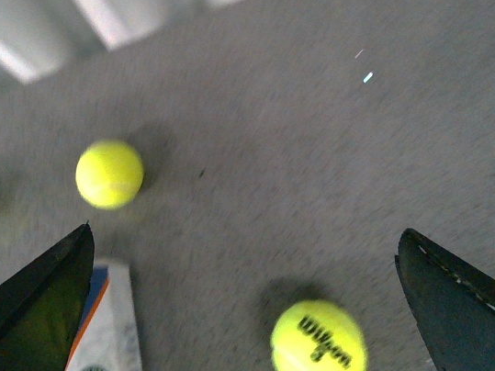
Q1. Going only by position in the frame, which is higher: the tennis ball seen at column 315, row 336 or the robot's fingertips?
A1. The robot's fingertips.

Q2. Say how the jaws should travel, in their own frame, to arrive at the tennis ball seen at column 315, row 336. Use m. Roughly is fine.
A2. Right by 0.07 m, down by 0.16 m, forward by 0.08 m.

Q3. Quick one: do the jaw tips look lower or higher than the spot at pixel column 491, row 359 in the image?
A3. Higher.

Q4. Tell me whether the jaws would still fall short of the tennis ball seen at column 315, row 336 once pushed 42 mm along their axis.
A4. Yes.

